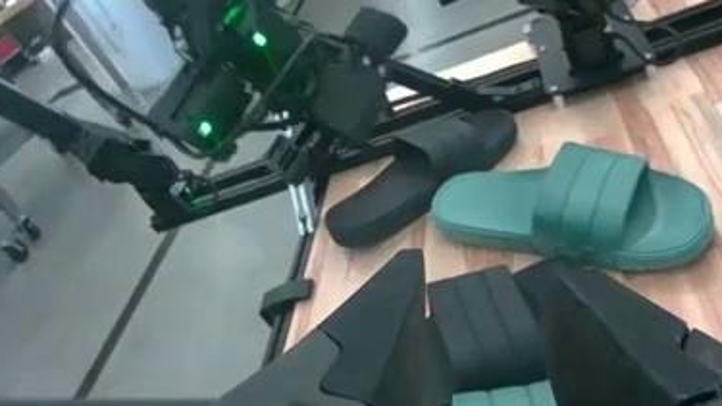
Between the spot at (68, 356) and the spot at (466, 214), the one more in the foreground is the spot at (466, 214).
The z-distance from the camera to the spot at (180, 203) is 3 feet.
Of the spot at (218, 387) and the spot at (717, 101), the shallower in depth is the spot at (717, 101).
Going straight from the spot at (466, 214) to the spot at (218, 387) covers 5 feet.
